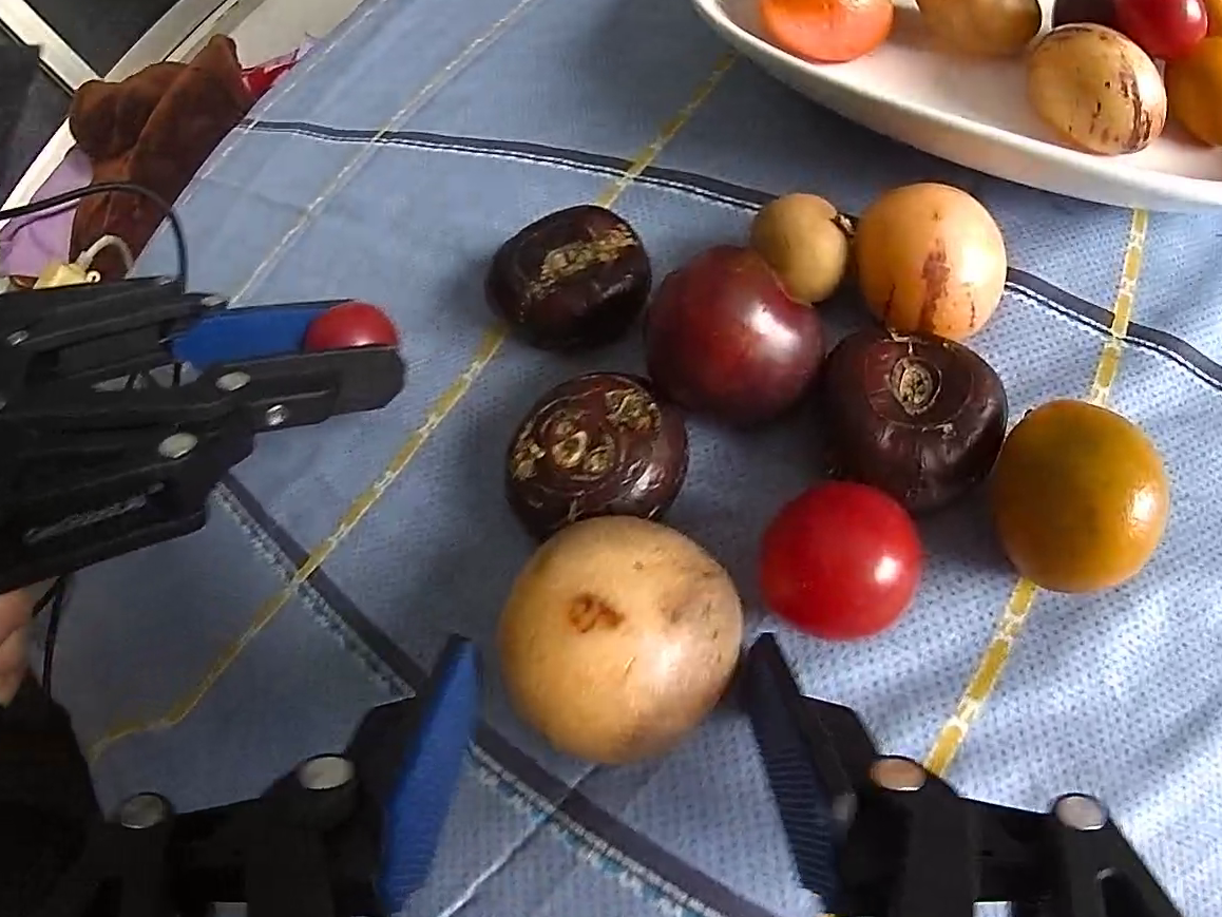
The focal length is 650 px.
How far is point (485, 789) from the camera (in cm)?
12.7
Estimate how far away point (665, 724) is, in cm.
10.2
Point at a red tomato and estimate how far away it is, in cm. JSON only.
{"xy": [842, 554], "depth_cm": 10.8}
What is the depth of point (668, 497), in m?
0.138
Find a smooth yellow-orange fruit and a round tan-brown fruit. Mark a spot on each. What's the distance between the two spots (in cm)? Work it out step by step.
Smooth yellow-orange fruit: pixel (1076, 486), depth ≈ 9.4 cm
Round tan-brown fruit: pixel (619, 625), depth ≈ 10.3 cm
Gap across the image ≈ 8.4 cm
Depth gap = 10.3 - 9.4 = 0.9 cm
Total distance = √(gap across the image² + depth gap²) = √(8.4² + 0.9²) = 8.4 cm
